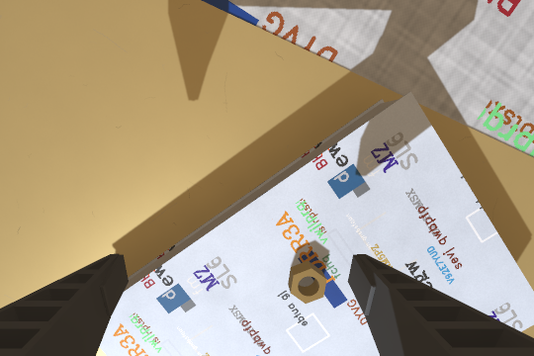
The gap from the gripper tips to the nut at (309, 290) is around 0.05 m.
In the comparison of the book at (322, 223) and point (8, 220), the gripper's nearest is the book at (322, 223).
